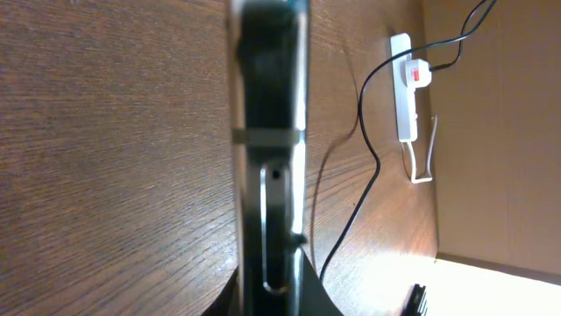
socket (x, y):
(405,88)
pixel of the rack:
Not found
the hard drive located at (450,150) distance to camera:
No hard drive in this image
